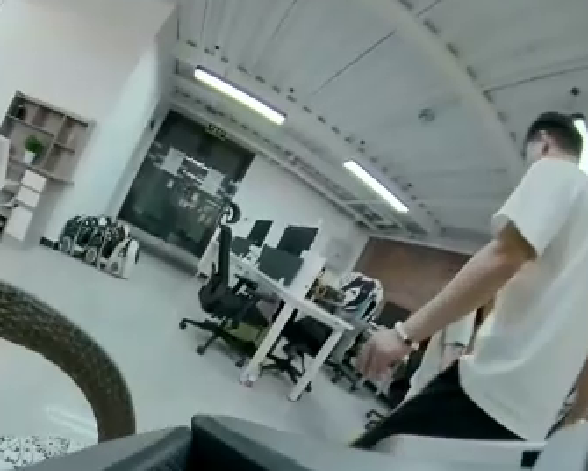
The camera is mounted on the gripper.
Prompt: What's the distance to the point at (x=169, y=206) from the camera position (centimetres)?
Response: 428.4 cm

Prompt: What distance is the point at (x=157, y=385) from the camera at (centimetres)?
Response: 110.7 cm

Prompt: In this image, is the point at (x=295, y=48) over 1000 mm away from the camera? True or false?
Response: true

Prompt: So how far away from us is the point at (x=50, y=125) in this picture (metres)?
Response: 1.685 m

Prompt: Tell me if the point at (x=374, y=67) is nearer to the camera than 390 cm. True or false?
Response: true

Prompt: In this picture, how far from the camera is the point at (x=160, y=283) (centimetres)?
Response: 282.7 cm

